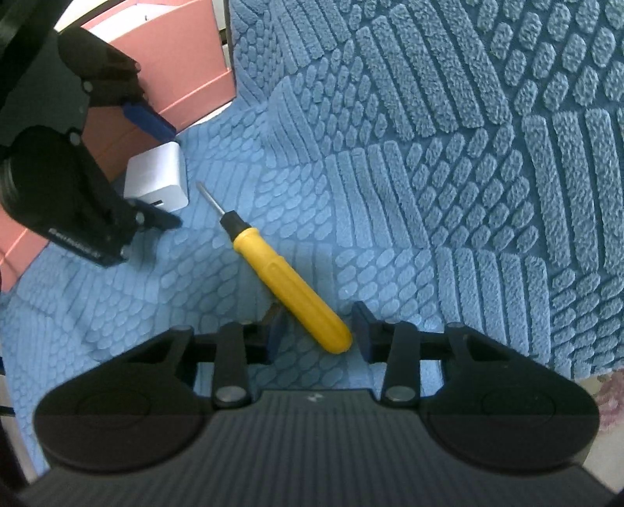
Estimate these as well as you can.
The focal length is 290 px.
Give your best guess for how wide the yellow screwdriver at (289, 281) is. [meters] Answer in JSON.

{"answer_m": 0.019}

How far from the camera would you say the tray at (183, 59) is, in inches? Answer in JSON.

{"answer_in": 7.8}

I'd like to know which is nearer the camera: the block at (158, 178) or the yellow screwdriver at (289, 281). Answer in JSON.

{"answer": "yellow screwdriver"}

